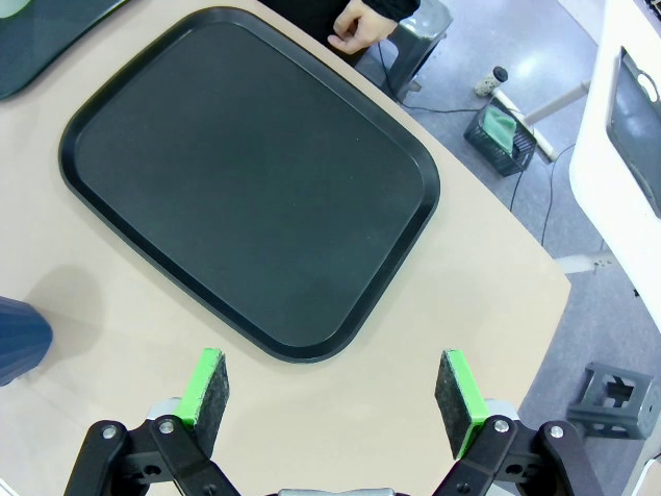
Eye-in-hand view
Q: Which is farther from the spot the photo was taken from, the spot at <390, 53> or the spot at <529, 369>?
A: the spot at <390, 53>
Q: Which is farther from the spot the photo was taken from, the spot at <335, 364> or the spot at <579, 219>?
A: the spot at <579, 219>
Q: Which is farther from the spot the photo was taken from, the spot at <119, 460> or the spot at <222, 117>?
A: the spot at <222, 117>
Q: Taking depth into account, what's the distance between the spot at <222, 117> and the spot at <529, 369>?
A: approx. 18.0 inches
Q: If I'm looking through this camera, how far away is the spot at <23, 386>?
A: approx. 9.9 inches
Q: Estimate how far the spot at <579, 219> lies from the spot at <23, 386> in the physical scene.
A: approx. 84.0 inches
Q: For the log: distance between the spot at <335, 364> and the spot at <390, 53>?
A: approx. 56.1 inches
